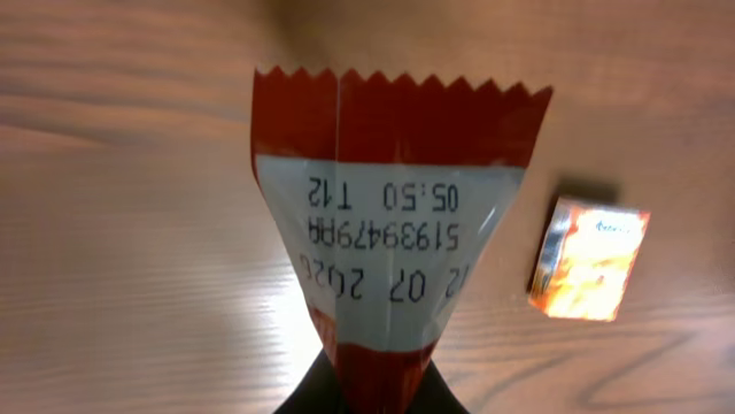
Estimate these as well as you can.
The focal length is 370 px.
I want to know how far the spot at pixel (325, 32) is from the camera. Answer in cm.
20.0 cm

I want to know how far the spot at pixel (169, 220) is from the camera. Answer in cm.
21.2 cm

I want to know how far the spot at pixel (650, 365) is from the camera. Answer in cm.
29.8 cm

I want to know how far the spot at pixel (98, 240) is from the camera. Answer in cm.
20.9 cm

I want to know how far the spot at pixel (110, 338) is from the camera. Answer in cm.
22.3 cm

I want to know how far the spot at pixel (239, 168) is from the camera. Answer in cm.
21.1 cm

